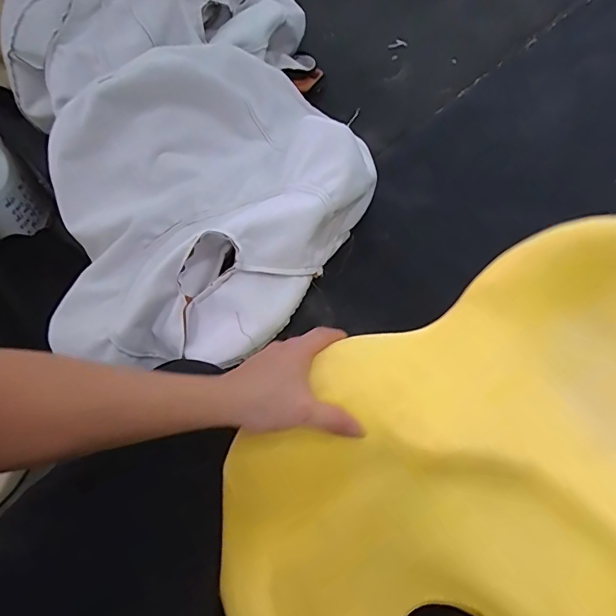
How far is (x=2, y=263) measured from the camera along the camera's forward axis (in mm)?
1331

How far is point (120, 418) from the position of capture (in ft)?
1.230

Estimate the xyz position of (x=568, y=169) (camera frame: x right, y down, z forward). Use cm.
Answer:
(48.2, -25.7, 88.0)

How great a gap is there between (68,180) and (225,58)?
342 millimetres

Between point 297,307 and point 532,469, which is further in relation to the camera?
point 297,307

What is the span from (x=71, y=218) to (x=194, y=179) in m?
0.223

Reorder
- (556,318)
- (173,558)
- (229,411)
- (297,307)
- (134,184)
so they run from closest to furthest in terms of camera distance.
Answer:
(229,411), (173,558), (556,318), (297,307), (134,184)

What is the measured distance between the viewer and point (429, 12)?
1133 mm

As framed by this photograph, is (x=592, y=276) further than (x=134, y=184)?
No

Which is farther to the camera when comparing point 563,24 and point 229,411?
point 563,24

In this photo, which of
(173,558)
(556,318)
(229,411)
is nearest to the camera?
(229,411)

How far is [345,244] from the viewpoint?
0.759 meters

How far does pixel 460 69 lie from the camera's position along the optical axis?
3.387 feet

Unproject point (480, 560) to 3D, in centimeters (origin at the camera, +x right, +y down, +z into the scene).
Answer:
(16.9, 24.7, 46.5)

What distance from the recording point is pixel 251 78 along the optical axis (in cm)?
85.7

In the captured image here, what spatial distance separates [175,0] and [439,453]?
2.775ft

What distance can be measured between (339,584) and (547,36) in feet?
3.965

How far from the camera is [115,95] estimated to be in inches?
29.70

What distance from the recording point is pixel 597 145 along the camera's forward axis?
2.951ft

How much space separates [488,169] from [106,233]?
0.688m

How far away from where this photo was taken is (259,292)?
644 millimetres

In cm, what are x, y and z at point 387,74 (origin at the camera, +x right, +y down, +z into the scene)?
(17.1, -50.3, 102.6)

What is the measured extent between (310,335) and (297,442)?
4.53 inches
